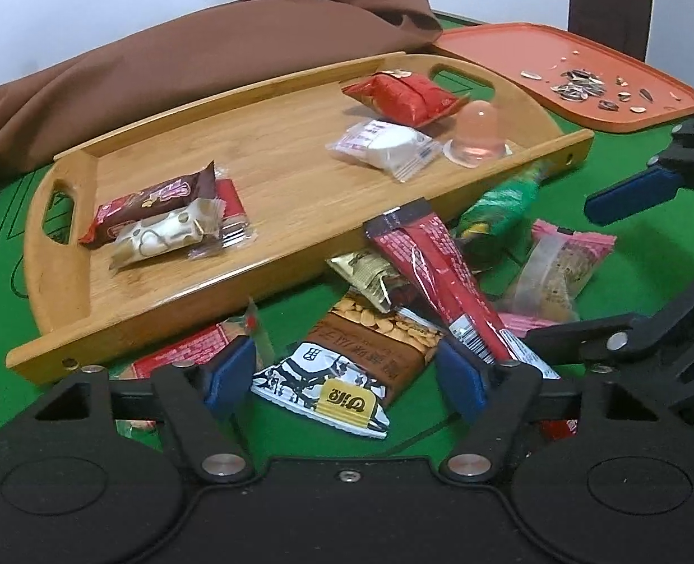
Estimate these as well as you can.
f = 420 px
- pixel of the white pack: (385, 149)
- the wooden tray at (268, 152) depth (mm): 285
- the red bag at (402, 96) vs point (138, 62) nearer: red bag at (402, 96)
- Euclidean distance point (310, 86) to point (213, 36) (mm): 159
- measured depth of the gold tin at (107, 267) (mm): gold tin not visible
